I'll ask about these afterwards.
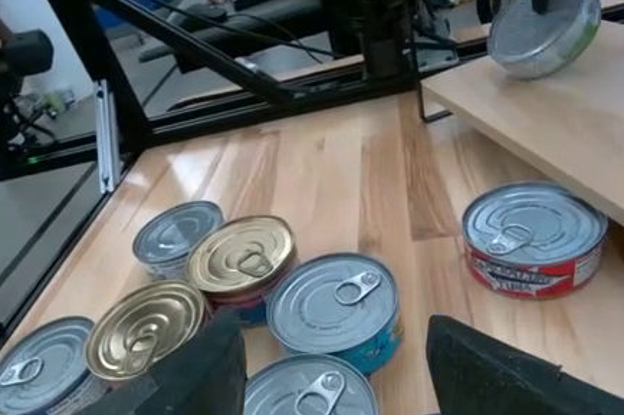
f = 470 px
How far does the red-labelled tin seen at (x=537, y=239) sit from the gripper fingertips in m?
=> 0.235 metres.
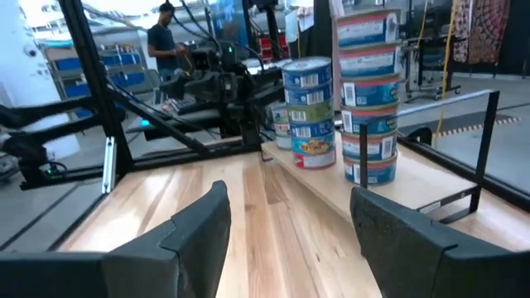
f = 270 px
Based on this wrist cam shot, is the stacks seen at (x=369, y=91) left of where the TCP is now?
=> No.
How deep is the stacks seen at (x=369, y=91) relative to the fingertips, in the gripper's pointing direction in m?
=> 0.275 metres.
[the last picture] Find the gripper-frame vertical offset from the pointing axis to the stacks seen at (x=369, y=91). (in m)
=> Up: 0.004 metres.
